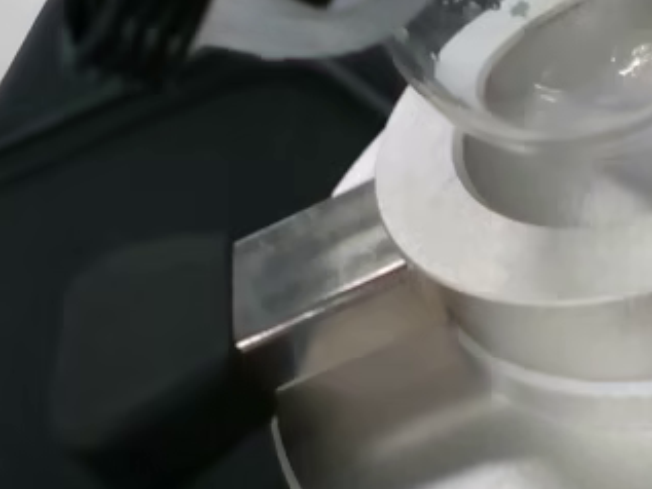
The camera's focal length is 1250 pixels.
What's the camera depth reading for the silver block at column 636, row 364?
Answer: 16.2 cm
